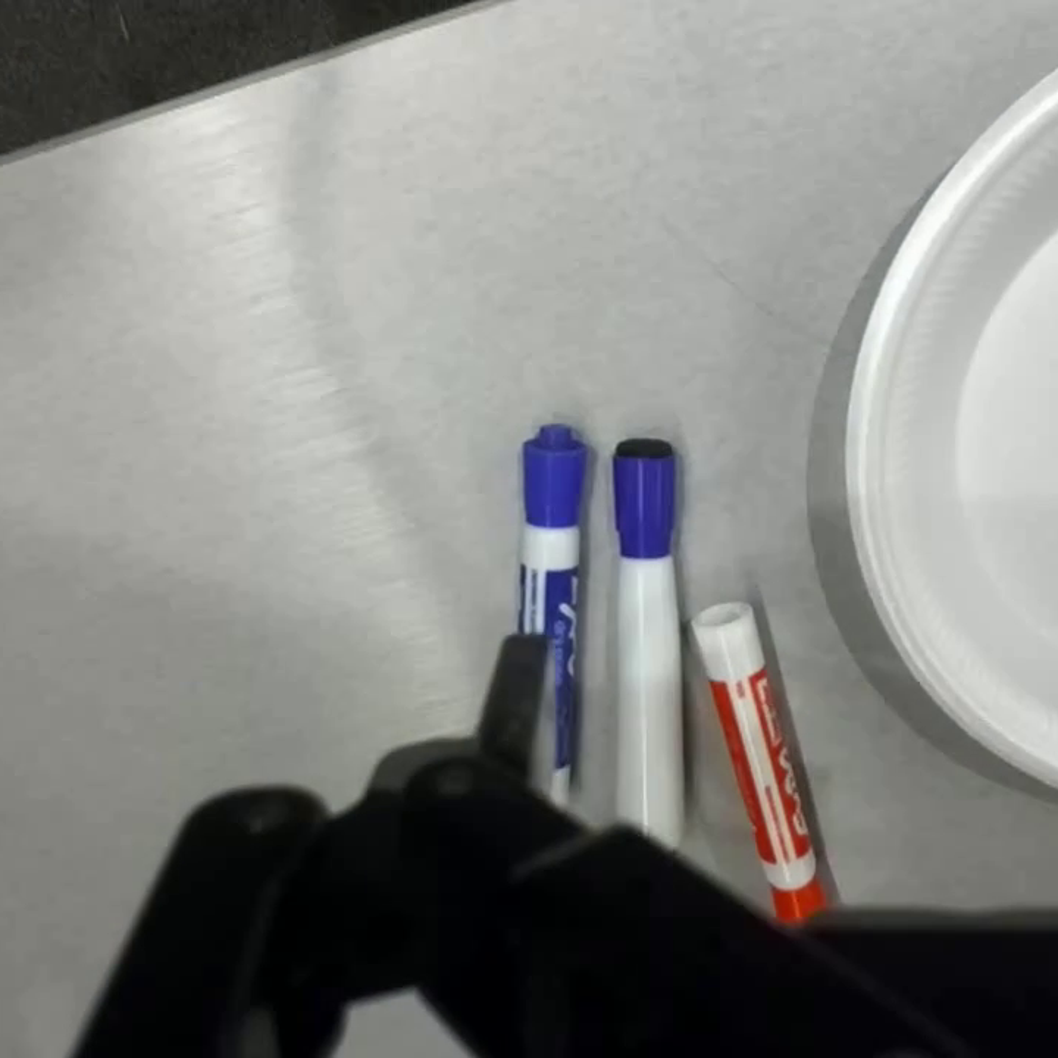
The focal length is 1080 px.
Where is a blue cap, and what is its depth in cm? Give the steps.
Pixel: (642, 457)
Edges: (644, 440), (644, 557)
Apparent size = 557 - 440 = 117 px
Actual size ~ 3.4 cm
Distance = focal length * actual size / apparent size = 1080 * 3.4 / 117 = 31.4 cm
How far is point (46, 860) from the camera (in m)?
0.354
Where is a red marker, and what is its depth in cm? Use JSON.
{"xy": [726, 637], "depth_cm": 31.7}
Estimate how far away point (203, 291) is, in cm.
30.5
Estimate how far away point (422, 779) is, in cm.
11.5
